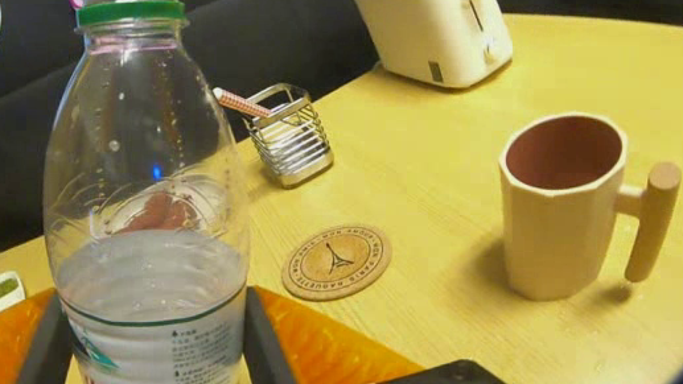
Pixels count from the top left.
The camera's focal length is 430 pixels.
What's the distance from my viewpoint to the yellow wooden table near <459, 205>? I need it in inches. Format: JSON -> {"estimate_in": 14.8}
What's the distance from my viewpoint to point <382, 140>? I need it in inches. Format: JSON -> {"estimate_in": 20.5}
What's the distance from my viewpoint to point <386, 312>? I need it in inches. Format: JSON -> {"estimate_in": 11.5}
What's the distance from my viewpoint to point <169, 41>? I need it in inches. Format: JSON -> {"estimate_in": 3.8}
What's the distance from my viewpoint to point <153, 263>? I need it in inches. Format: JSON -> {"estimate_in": 3.9}
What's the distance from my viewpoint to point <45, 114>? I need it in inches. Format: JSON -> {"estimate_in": 20.1}
